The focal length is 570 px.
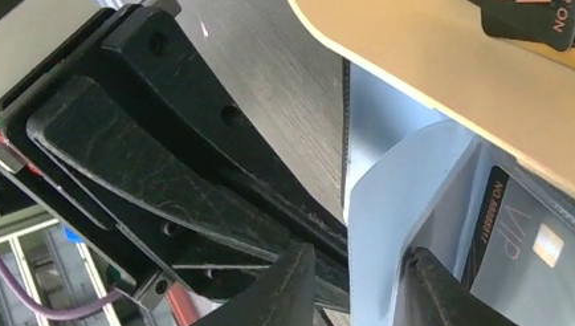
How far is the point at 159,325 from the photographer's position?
4.09m

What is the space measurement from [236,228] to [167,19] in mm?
70

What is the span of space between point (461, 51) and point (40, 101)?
4.74 inches

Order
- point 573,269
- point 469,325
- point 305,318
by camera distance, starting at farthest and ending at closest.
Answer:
1. point 573,269
2. point 305,318
3. point 469,325

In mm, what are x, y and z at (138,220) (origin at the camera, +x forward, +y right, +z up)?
(200, -49, -20)

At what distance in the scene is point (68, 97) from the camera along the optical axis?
172 millimetres

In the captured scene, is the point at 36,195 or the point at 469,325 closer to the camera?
the point at 469,325

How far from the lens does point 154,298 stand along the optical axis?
227 mm

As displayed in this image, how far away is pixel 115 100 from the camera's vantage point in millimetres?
191

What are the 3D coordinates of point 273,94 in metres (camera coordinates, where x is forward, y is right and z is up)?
(0.323, -0.006, 0.037)

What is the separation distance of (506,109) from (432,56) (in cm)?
3.1

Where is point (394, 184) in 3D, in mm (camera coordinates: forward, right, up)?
(147, 28, -6)

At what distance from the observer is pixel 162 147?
181 millimetres

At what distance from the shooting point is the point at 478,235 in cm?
17.3

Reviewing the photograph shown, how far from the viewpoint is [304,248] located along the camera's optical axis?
5.54 inches

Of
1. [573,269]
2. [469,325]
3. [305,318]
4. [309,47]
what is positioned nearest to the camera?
[469,325]

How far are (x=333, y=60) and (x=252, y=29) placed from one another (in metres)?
0.09

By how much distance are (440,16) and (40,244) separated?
459.8 centimetres

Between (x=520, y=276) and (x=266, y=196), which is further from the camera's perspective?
(x=266, y=196)

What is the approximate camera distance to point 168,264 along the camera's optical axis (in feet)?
0.70

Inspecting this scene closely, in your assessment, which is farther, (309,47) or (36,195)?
(309,47)

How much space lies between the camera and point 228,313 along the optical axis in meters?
0.10
